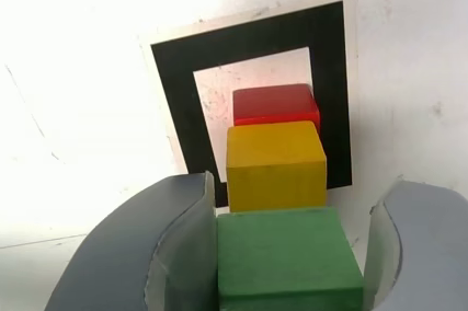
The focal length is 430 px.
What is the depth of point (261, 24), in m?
0.21
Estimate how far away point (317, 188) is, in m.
0.17
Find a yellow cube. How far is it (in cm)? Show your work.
Position in the image: (277, 170)
Opposite edges: (227, 169), (326, 163)
Span in pixels = sqrt((326 - 227)**2 + (169 - 163)**2) = 99 px
Real span ~ 3.9 cm
Distance from the camera = focal length * real span / span in pixels = 430 * 3.9 / 99 = 16.9 cm
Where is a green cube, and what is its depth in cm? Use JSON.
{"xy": [289, 276], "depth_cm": 12.1}
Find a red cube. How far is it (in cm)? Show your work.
Position in the image: (273, 104)
Opposite edges: (234, 108), (317, 108)
Span in pixels = 317 - 234 = 83 px
Real span ~ 4.0 cm
Distance from the camera = focal length * real span / span in pixels = 430 * 4.0 / 83 = 20.7 cm
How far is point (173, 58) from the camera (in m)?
0.23
